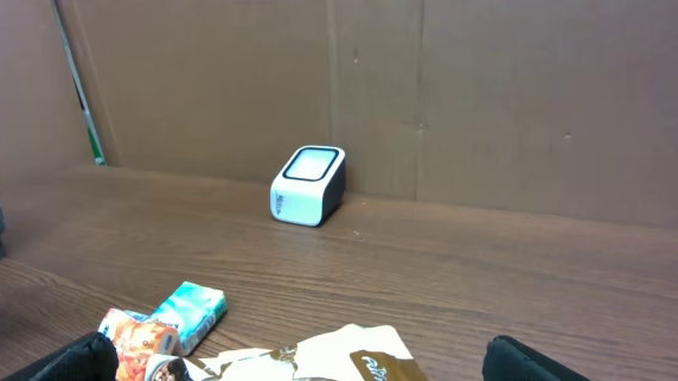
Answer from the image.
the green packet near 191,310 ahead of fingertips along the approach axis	22.8 cm.
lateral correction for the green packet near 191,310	Left.
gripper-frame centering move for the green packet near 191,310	10.9 cm left, then 17.1 cm down.
